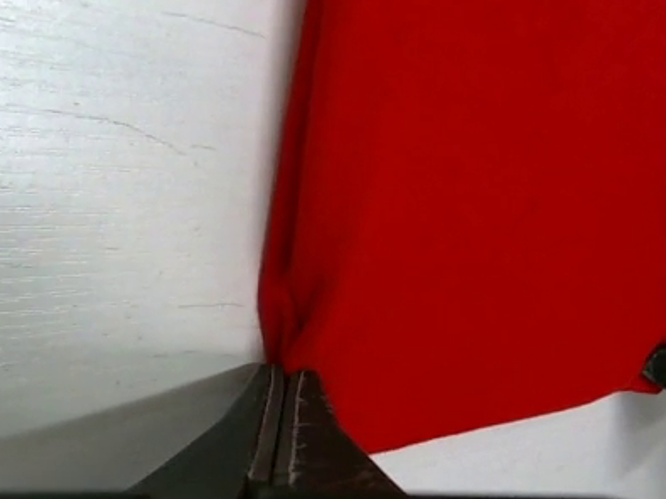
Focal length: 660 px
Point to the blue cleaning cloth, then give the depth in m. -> Blue cleaning cloth not found
For the log: distance between the red cloth at column 526, row 152 and the point at column 177, row 88? Measure in m. -> About 0.11 m
Estimate the camera's range to the point at column 238, row 245. Measure in m. -> About 0.14 m
